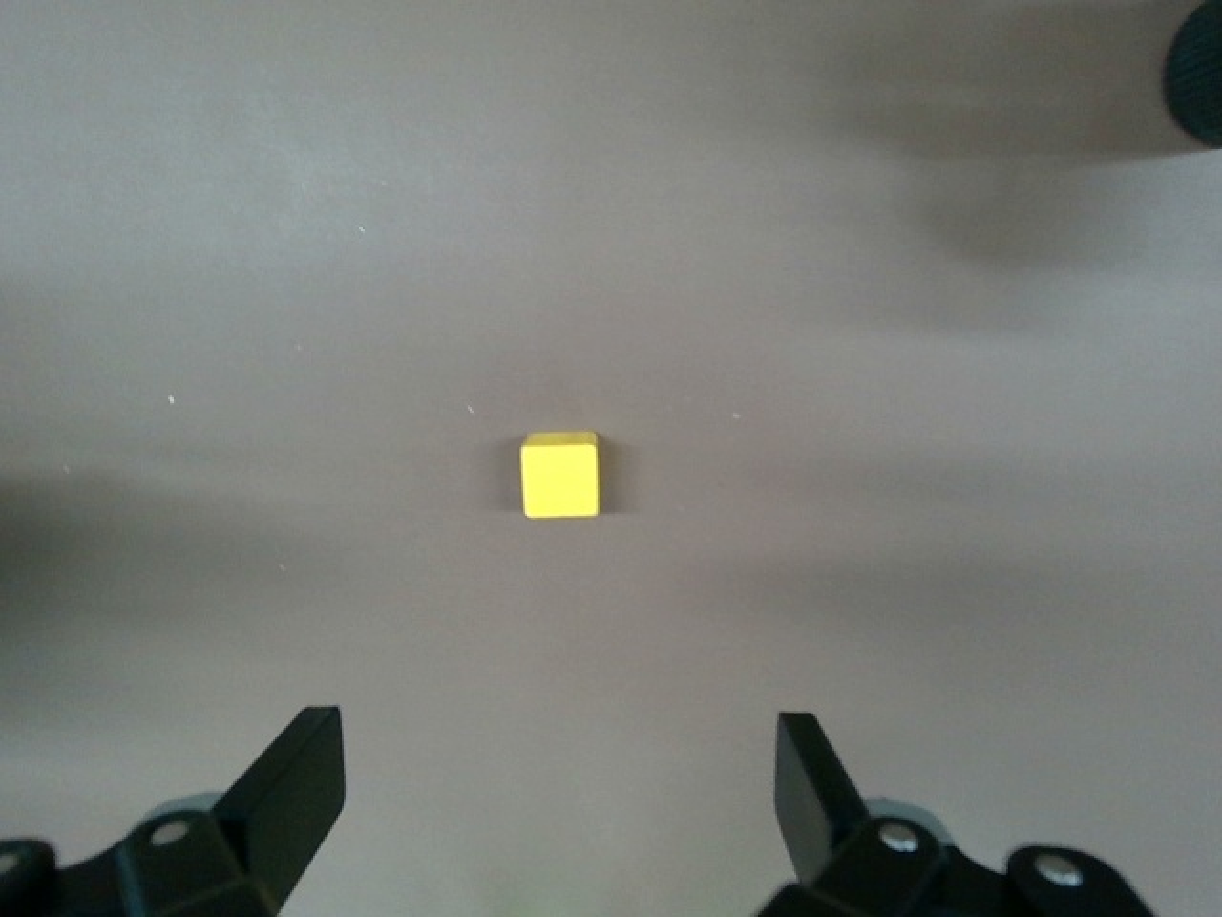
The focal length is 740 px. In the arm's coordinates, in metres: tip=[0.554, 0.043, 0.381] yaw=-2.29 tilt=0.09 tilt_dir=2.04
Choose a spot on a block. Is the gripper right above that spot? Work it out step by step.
Block: at (562, 478)
Spot straight below the gripper: (613, 439)
Error right in the picture ~ -0.032 m
Error up in the picture ~ -0.018 m
Picture right, in the arm's axes = (cos(yaw), sin(yaw)) = (cos(-2.29), sin(-2.29)) = (-0.659, -0.752)
Picture up, in the arm's axes = (-sin(yaw), cos(yaw)) = (0.752, -0.659)
Move = error right * picture right + error up * picture up = -0.032 * (-0.659, -0.752) + (-0.018) * (0.752, -0.659) = (0.008, 0.036) m
Target = tip + move = (0.554, 0.043) + (0.008, 0.036) = (0.562, 0.079) m
Distance to move = sqrt(0.008**2 + 0.036**2) = 0.037 m
Lined up (within 0.02 m)? 0.037 >= 0.02, so no
